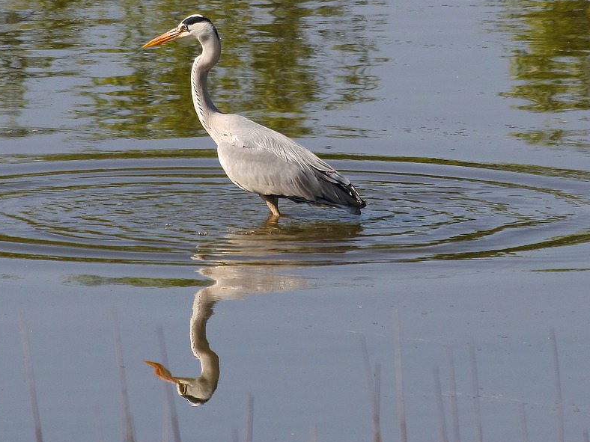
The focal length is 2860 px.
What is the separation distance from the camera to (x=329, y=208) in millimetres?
23497

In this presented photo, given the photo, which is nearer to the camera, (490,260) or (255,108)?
(490,260)

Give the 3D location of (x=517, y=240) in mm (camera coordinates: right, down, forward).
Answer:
(1538, 134, 19762)

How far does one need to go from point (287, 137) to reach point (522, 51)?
18.9 ft

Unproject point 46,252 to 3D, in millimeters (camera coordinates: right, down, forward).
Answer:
(-1675, 212, 19190)

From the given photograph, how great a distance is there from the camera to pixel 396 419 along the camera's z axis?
531 inches

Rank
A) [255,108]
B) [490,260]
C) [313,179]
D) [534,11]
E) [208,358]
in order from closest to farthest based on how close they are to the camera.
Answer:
[208,358] → [490,260] → [313,179] → [255,108] → [534,11]

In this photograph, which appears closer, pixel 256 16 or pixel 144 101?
pixel 144 101

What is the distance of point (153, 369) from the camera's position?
14928 mm

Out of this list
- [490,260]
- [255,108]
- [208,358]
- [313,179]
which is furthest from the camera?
[255,108]

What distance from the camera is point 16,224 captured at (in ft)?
67.4

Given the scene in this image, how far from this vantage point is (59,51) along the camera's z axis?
31413 mm

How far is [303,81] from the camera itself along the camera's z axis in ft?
95.3

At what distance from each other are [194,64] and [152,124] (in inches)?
127

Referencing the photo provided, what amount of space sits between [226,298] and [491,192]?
207 inches

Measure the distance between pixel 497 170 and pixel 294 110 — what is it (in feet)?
15.0

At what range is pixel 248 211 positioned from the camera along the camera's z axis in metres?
23.0

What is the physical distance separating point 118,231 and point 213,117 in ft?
11.2

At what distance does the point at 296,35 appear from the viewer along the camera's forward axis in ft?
106

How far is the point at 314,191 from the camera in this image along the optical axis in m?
22.3

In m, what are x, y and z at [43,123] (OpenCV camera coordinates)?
(-2.34, -0.90, 26.48)

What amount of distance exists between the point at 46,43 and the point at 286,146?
10.1m

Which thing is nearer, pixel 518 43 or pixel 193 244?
pixel 193 244
